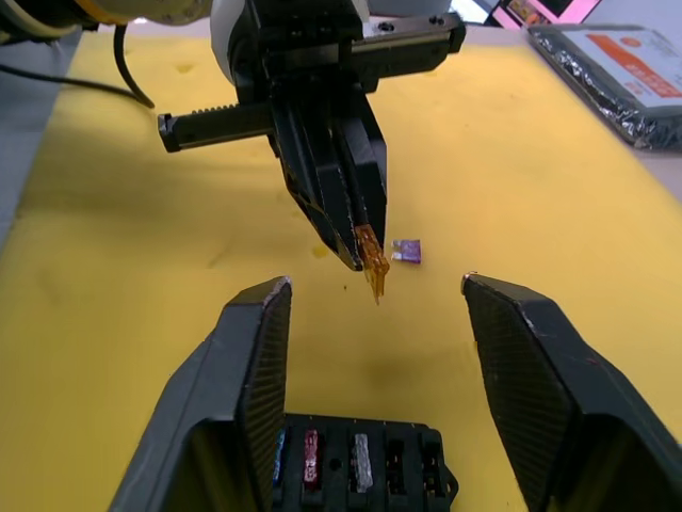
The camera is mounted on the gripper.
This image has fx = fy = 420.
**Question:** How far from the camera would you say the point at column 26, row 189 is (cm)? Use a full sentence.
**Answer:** The point at column 26, row 189 appears at a camera distance of 25.9 cm.

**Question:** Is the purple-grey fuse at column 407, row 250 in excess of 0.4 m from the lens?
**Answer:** Nope.

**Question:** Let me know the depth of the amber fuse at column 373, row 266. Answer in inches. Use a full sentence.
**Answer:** In this image, the depth of the amber fuse at column 373, row 266 is roughly 5.7 in.

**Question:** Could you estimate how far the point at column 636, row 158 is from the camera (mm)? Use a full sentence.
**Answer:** The distance from the camera to the point at column 636, row 158 is 406 mm.

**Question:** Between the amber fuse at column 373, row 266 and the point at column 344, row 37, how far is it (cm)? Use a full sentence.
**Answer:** The direct distance between the point at column 344, row 37 and the amber fuse at column 373, row 266 works out to 8.5 cm.

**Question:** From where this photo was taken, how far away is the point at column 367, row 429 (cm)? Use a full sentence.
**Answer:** The point at column 367, row 429 sits 17.4 cm from the camera.

